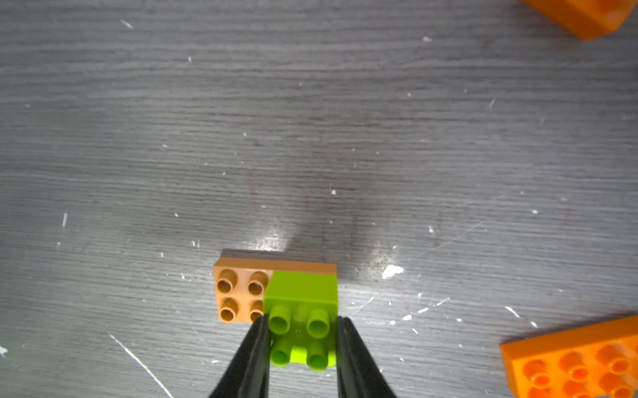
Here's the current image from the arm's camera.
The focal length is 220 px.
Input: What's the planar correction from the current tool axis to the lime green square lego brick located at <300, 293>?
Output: Left 0.005m and up 0.011m.
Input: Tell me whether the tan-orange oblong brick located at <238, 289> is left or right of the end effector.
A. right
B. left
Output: B.
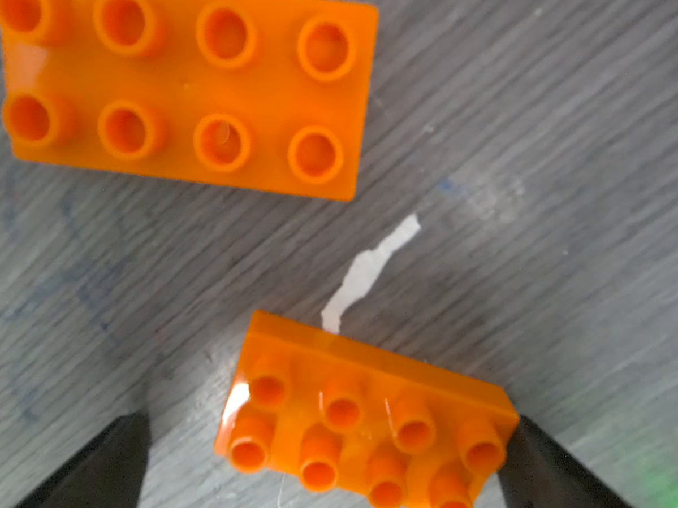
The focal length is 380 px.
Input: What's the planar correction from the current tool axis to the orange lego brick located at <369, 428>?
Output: Right 0.007m and up 0.012m.
